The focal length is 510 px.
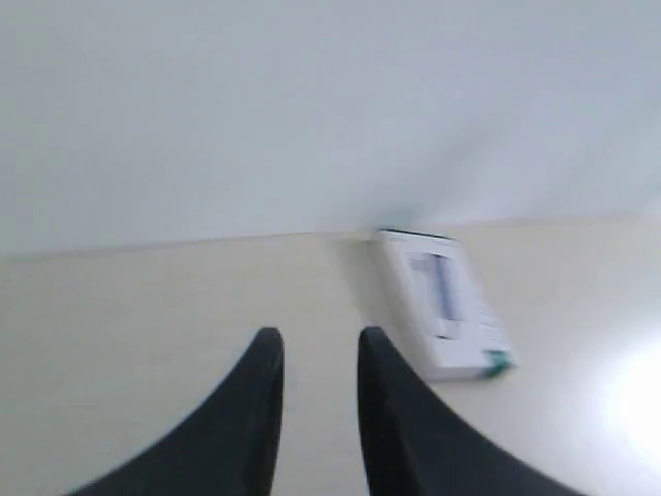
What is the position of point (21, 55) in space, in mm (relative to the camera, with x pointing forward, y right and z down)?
(295, -177, -99)

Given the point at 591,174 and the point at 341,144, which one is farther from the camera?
the point at 591,174

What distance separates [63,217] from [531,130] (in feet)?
1.489

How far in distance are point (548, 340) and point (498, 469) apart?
567 millimetres

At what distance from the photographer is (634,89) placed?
54.8cm

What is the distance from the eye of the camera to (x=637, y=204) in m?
0.848

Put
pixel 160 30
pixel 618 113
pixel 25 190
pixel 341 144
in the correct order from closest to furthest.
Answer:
pixel 160 30 → pixel 25 190 → pixel 341 144 → pixel 618 113

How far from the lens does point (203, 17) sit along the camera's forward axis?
0.310 metres

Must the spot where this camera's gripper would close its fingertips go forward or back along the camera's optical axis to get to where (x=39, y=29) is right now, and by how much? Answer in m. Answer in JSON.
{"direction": "forward", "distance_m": 0.169}

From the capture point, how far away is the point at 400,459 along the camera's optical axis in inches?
2.90

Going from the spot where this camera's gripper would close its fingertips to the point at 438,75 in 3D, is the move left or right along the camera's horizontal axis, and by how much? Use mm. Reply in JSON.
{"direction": "right", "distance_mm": 91}

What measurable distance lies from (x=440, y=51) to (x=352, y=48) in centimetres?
7.8

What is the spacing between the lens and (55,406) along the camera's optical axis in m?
0.349

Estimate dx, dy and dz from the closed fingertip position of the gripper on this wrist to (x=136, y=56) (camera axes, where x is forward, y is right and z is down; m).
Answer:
(0.201, -0.120, -0.139)

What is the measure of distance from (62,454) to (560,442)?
41.7 cm

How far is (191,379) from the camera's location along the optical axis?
1.322ft

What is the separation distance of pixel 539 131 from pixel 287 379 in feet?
1.205

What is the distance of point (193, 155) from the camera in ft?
1.312

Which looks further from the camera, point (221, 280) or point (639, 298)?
point (639, 298)

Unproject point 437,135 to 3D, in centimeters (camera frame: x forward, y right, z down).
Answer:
(48.9, 10.4, -8.7)

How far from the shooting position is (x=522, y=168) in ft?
1.969

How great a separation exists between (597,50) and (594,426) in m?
0.362

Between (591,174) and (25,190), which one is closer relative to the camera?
(25,190)

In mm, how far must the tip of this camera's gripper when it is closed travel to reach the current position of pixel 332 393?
342

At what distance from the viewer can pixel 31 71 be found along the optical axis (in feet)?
1.002

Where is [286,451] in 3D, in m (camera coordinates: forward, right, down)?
(0.392, -0.032, 0.172)

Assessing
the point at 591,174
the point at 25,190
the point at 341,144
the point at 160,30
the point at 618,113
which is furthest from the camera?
the point at 591,174
